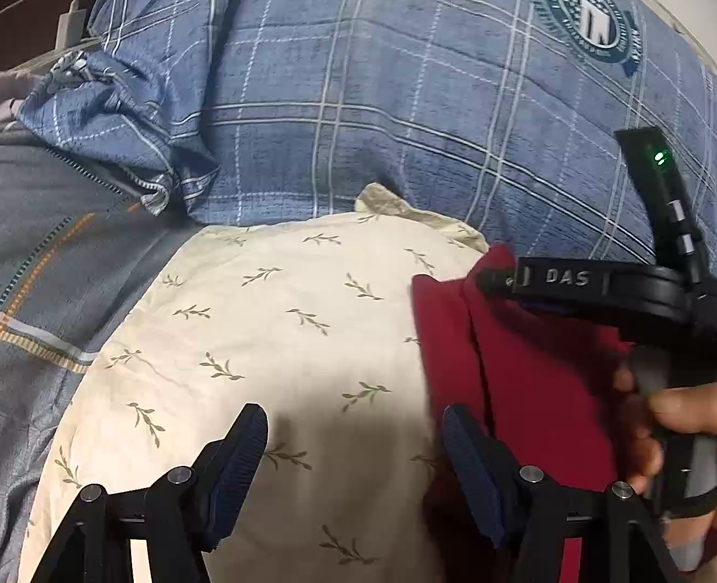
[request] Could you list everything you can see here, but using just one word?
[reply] Fabrics
[request] Say how far the cream leaf-print pillow at <253, 343> is from the surface at <482, 97>. Use cm. Answer in JSON.
[reply] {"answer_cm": 26.8}
[request] Measure the straight-line distance from the surface at <305, 503> to the surface at <188, 500>. Use cm. Answer in JSON.
[reply] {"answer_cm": 6.7}
[request] Has the cream leaf-print pillow at <253, 343> got more than 9 centimeters of space between it and the camera? Answer in JSON.
[reply] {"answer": true}
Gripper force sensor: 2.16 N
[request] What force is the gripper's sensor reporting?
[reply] 2.16 N
[request] How far does the surface at <305, 503> lie from the point of view of this shot, in cm? Answer in JSON.
[reply] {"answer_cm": 11.5}
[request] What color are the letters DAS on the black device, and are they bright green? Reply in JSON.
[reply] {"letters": "DAS", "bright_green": false, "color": "light grey or white"}
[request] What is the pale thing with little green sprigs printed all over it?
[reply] It looks like a cushion or pillow with a leafy print.
